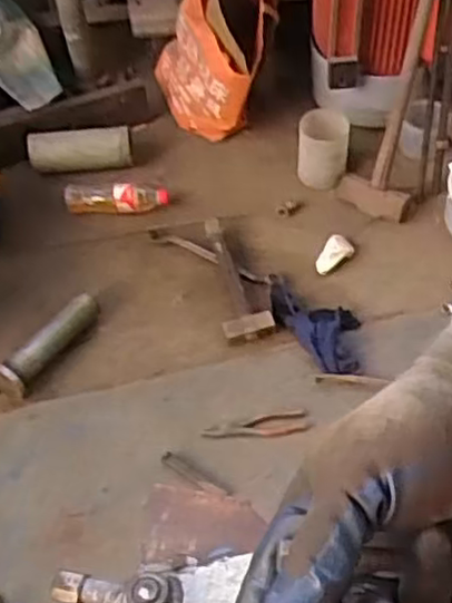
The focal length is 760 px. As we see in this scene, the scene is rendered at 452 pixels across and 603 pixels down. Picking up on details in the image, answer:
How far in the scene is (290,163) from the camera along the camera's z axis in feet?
5.890

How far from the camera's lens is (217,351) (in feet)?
4.867

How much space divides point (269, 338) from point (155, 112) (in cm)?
69.4

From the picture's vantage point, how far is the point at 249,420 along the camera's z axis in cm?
137.7

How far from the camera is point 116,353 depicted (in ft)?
4.977

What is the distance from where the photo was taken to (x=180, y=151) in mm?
1813

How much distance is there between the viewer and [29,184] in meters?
1.828

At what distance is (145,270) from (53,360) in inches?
11.11

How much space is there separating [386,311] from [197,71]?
0.675 metres

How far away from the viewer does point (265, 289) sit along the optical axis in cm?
158.4

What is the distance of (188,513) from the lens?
1.907 feet

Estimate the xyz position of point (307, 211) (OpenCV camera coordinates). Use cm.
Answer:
(18.2, -19.4, 171.4)

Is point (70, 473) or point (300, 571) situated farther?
point (70, 473)

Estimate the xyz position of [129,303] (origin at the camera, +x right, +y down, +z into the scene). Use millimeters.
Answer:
(-194, 9, 1599)

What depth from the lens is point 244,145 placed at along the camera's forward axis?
1.834 metres

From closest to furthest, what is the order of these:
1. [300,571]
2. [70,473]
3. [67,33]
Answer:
[300,571] → [70,473] → [67,33]

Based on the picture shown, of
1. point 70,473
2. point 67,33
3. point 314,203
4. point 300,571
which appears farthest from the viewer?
point 67,33

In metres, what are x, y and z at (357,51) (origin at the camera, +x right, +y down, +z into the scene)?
(0.291, -0.534, 1.737)

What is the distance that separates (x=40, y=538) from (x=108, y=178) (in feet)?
2.722

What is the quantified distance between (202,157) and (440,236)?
0.570 metres

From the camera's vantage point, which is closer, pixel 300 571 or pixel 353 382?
pixel 300 571

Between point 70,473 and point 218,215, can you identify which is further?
point 218,215

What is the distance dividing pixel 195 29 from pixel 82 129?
0.333m
